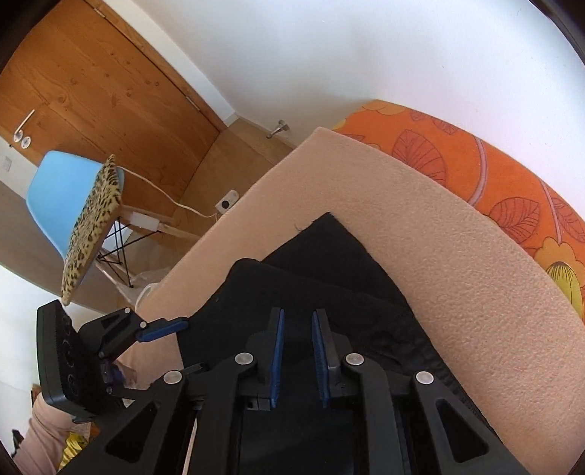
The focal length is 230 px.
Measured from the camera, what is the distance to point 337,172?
0.745ft

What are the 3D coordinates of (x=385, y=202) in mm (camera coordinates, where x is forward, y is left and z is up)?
(185, -79, 30)

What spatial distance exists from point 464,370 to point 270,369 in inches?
4.85

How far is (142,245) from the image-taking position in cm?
107.9

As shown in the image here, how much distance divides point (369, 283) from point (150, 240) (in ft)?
3.953

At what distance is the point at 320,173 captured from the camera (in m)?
0.237

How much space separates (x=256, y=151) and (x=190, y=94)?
1.920 ft

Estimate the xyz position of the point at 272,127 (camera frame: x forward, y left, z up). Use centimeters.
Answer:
(88.0, 8.3, 45.3)

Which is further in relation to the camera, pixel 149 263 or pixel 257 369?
pixel 149 263

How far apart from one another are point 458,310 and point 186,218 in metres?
1.063

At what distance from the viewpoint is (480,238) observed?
131 mm

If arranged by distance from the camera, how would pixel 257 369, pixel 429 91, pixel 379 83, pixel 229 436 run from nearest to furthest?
1. pixel 229 436
2. pixel 257 369
3. pixel 429 91
4. pixel 379 83

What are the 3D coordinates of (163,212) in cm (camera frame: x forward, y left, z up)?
(107.5, 66.9, 14.1)

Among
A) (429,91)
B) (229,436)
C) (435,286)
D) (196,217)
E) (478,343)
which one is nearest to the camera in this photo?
(229,436)

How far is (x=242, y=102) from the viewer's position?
36.59 inches

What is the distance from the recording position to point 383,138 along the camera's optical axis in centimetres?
22.6

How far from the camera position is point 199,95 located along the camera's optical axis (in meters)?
1.068

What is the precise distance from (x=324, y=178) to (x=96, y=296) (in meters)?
1.476

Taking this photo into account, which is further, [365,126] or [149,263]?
[149,263]

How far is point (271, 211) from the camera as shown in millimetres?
243

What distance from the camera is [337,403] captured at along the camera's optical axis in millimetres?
60

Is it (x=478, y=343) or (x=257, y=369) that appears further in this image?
(x=478, y=343)

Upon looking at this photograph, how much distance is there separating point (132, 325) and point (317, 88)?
51.4 cm
